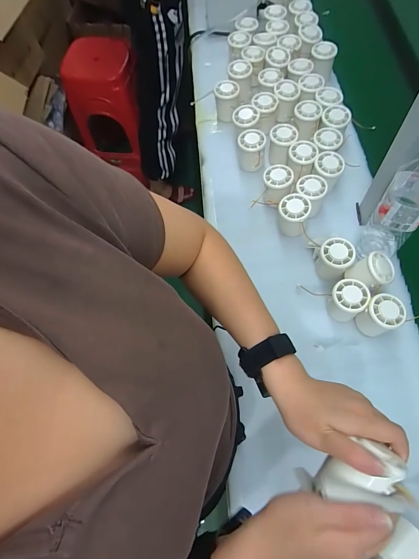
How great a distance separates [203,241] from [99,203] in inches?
5.66

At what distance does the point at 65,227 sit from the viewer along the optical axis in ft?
0.508

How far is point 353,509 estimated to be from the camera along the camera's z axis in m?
0.190

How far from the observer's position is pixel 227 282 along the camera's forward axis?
311 mm

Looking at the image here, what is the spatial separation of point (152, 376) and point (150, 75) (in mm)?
1338

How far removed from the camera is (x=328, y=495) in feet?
0.651

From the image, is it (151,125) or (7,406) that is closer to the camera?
(7,406)

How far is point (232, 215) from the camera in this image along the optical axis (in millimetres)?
615

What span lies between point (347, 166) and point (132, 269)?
1.898 ft

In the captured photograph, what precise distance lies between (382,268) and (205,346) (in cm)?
37.2

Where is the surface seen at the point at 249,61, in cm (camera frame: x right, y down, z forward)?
(9.6, -47.9, 73.3)

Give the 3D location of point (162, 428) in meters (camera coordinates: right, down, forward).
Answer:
(-0.027, 0.090, 0.169)

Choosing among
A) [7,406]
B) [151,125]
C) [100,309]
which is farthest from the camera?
[151,125]

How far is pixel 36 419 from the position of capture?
136 millimetres

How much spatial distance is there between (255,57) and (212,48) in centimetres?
18.7

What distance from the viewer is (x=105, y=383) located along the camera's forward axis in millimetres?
154

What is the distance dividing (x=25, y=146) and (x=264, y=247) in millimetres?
463

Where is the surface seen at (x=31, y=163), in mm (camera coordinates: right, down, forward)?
(-78, -50, 147)

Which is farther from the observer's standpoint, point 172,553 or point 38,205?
point 172,553

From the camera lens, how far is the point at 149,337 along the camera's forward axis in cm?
17.9

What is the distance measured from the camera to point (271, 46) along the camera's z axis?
2.474 ft

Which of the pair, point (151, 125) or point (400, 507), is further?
point (151, 125)

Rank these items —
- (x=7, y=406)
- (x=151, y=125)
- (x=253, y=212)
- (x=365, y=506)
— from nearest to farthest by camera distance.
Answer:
(x=7, y=406)
(x=365, y=506)
(x=253, y=212)
(x=151, y=125)
